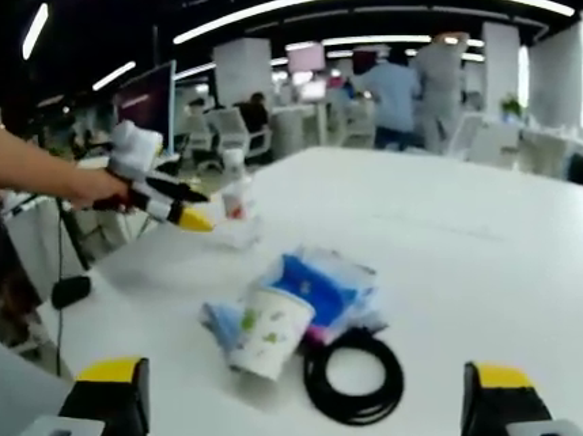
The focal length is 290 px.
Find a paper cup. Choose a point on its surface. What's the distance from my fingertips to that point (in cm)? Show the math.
Where the fingertips would meet: at (324, 354), depth ≈ 12.8 cm
Paper cup: at (275, 323), depth ≈ 26.0 cm
Ahead = object depth - fingertip depth = 26.0 - 12.8 = 13.2 cm
Right of the fingertips ≈ -3.5 cm
Down from the fingertips ≈ 2.5 cm
Total distance = sqrt(ahead^2 + right^2 + down^2) = sqrt(13.2^2 + (-3.5)^2 + 2.5^2) = 13.9 cm
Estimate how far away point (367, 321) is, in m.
0.308
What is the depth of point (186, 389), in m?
0.267
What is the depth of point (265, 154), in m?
3.366
